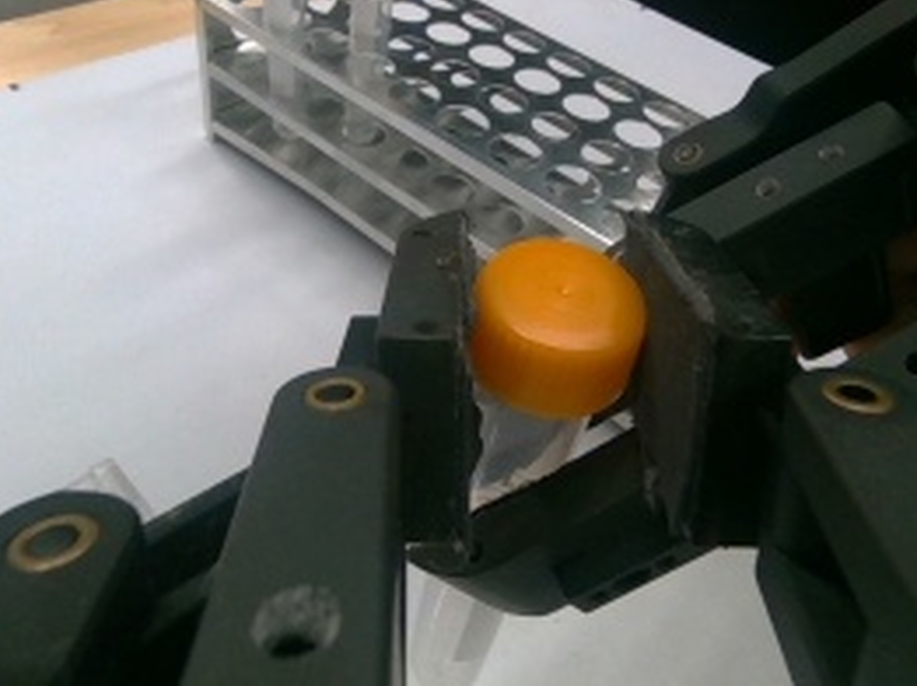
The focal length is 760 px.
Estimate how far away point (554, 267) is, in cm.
9.6
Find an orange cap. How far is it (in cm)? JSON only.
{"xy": [558, 302], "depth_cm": 9.0}
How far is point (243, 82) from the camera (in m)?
0.323
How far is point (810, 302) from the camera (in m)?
0.133
